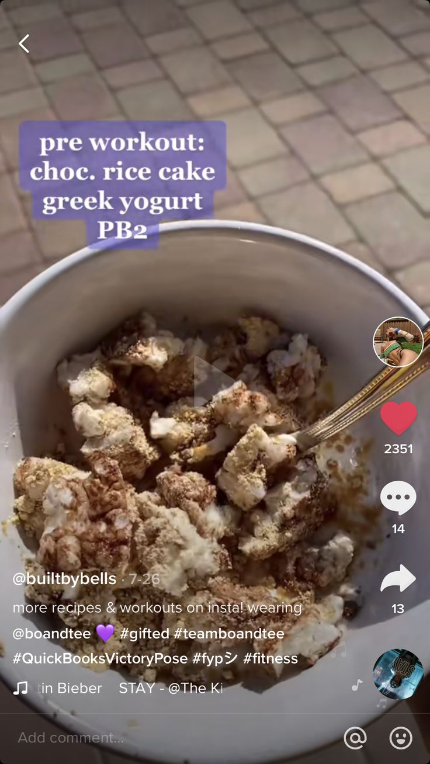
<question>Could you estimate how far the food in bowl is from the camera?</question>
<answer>0.269 metres</answer>
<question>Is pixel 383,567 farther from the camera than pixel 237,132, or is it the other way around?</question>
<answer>Pixel 237,132</answer>
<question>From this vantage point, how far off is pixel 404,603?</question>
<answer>0.258 metres</answer>
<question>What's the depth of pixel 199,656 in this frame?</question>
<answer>0.258 metres</answer>
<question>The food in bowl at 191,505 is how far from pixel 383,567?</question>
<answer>0.062 metres</answer>
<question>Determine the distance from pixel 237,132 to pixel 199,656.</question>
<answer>0.199 metres</answer>
